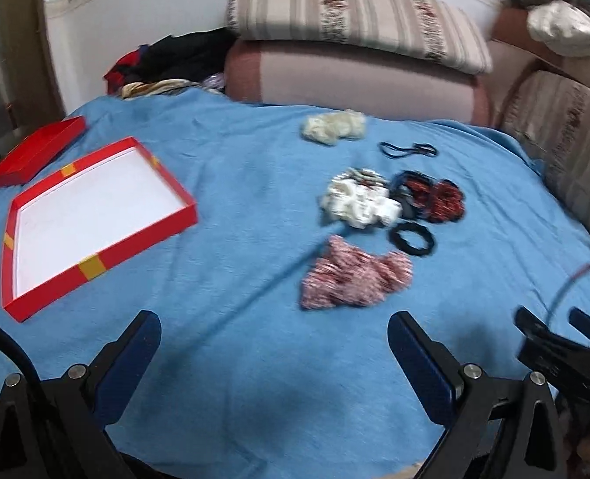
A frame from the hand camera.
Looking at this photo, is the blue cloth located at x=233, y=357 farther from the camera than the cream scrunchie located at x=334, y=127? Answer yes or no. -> no
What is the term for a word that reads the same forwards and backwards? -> A palindrome
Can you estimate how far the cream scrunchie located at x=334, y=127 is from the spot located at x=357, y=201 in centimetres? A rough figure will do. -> 23 cm
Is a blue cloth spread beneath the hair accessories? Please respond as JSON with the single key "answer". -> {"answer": "yes"}
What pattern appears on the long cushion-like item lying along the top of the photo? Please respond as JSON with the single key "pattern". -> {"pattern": "stripes"}
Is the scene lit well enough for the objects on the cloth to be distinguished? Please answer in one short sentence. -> Yes, the scene is lit well enough for the objects to be distinguished.
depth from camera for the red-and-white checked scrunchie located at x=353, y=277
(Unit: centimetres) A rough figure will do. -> 21 cm
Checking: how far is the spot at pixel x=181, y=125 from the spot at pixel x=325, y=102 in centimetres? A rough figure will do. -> 37 cm
